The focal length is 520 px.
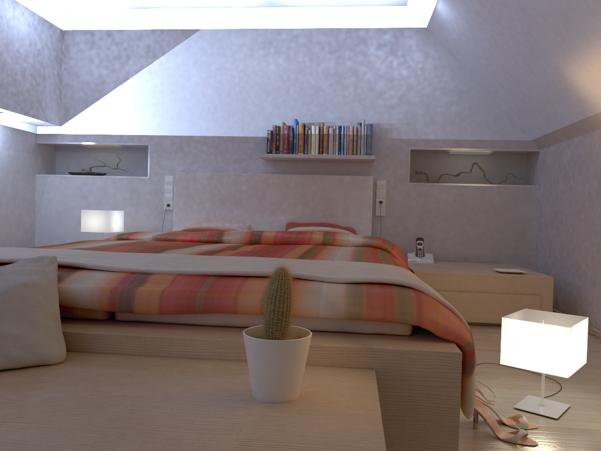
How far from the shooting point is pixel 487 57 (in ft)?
12.1

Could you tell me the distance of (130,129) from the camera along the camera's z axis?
14.7 ft

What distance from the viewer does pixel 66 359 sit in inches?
51.1

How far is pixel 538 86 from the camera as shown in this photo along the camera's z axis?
3368 mm

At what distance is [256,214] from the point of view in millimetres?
4273

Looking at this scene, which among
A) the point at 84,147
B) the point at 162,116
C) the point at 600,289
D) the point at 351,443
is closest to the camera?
the point at 351,443

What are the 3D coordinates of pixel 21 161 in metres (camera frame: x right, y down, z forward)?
(-2.34, -0.53, 4.36)

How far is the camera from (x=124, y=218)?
4.49 meters

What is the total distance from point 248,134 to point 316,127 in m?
0.61

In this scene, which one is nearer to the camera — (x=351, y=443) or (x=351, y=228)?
(x=351, y=443)

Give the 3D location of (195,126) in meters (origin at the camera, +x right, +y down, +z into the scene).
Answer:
(-0.89, -0.84, 4.41)

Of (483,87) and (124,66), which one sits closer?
(483,87)

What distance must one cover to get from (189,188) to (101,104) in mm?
1089

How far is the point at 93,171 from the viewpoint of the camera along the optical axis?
4.83 meters

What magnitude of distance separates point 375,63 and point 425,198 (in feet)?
3.84

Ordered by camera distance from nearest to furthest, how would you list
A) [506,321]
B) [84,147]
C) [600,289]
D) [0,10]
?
[506,321], [600,289], [0,10], [84,147]

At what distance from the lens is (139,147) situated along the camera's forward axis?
15.5ft

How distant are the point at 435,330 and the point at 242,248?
5.12 ft

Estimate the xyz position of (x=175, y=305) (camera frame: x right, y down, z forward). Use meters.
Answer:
(-0.34, 0.22, 1.42)

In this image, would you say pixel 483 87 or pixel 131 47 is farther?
pixel 131 47

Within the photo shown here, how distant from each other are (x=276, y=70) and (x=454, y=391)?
11.7 feet

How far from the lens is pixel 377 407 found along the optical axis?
103 centimetres

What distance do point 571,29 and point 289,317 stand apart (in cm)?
242
